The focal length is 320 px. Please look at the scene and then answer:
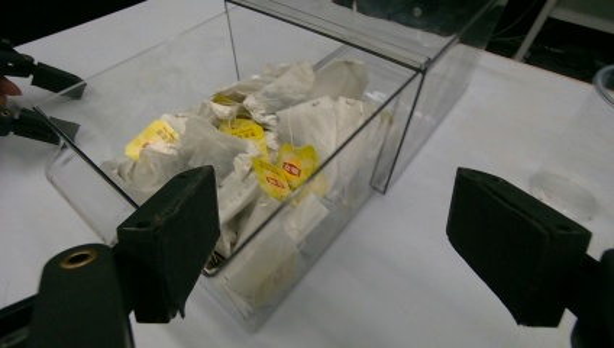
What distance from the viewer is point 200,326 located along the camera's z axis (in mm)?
185

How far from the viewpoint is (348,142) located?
0.468ft

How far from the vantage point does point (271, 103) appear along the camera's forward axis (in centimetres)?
21.7

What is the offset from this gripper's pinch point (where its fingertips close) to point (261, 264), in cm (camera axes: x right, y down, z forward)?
(-2.8, 3.3, 2.4)

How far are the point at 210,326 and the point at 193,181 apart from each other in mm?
138

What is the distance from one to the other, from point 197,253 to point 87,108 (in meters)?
0.15

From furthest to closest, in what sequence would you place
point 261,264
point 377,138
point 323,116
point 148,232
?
point 323,116
point 377,138
point 261,264
point 148,232

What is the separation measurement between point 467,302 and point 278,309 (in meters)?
0.12

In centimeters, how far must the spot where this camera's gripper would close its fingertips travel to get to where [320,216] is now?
5.6

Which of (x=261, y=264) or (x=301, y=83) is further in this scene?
(x=301, y=83)

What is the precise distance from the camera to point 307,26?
19.1cm

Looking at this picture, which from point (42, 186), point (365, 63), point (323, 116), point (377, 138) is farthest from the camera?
point (42, 186)

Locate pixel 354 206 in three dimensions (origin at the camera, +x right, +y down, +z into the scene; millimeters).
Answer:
(32, 22, 214)

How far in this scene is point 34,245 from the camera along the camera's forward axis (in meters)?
0.22

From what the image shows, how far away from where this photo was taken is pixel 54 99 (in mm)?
165

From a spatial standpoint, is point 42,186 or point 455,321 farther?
point 42,186

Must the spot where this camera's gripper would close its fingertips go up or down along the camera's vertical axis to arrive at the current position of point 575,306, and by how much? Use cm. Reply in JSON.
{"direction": "down", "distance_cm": 2.1}

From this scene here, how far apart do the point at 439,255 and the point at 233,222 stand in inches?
5.65

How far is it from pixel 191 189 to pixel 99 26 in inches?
18.92

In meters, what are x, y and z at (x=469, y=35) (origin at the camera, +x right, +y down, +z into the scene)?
(0.110, -0.093, 0.211)

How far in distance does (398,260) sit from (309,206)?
0.10 m

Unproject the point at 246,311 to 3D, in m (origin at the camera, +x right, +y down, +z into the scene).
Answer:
(-0.029, 0.067, 0.152)

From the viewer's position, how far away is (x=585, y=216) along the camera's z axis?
0.23m

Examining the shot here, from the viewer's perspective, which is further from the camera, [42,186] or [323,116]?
[42,186]

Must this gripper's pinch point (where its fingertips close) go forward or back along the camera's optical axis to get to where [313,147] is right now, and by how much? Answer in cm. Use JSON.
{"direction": "forward", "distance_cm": 8.0}

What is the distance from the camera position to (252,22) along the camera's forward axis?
0.777 ft

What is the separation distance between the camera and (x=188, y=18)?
17.63 inches
